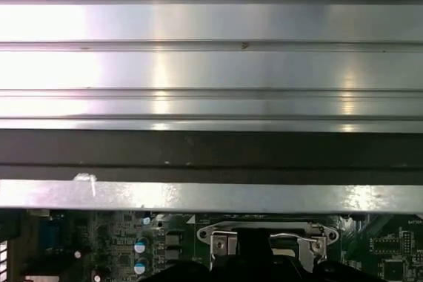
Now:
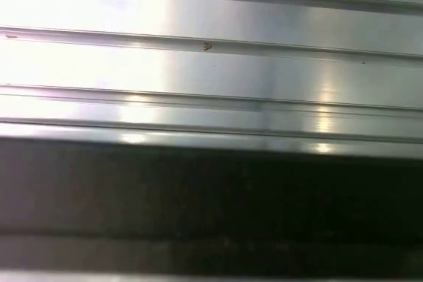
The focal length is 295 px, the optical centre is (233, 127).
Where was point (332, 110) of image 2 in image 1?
[356, 95]
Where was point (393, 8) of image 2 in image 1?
out of view
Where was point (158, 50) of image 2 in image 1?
[203, 51]
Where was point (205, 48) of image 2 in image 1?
[243, 47]
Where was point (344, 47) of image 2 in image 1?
[365, 38]
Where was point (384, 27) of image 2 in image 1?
[402, 18]
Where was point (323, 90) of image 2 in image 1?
[347, 78]
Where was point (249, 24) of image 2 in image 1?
[279, 24]
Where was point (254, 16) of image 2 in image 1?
[284, 17]
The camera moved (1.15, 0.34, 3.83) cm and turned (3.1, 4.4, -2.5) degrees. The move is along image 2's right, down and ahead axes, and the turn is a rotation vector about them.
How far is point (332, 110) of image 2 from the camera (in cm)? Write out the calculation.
In image 1: (356, 95)
Lens distortion: small
Without the rotation = (356, 95) rotated by (-3.1, -4.4, 2.5) degrees = (331, 116)
Parallax in y = 116 - 110 = 6 px, too small to triangulate
Estimated depth ≈ 21.4 cm
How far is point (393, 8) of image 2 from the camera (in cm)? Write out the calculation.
In image 1: out of view, so can't triangulate
Estimated depth ≈ 22.2 cm
